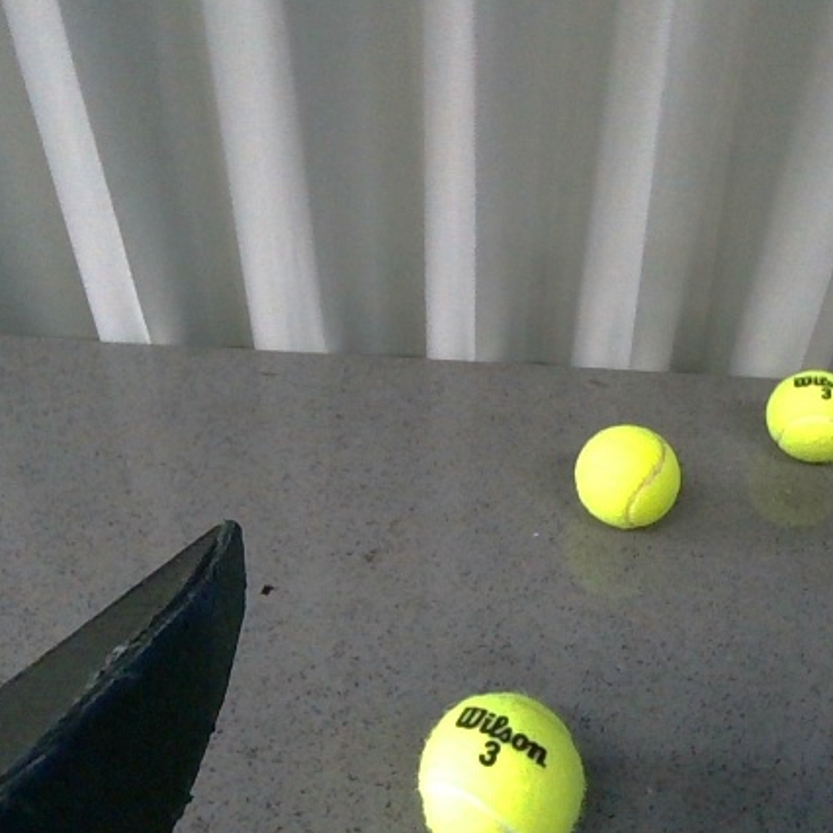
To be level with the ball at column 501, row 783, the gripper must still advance four inches.
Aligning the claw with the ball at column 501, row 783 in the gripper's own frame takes zero inches left and eight inches down.
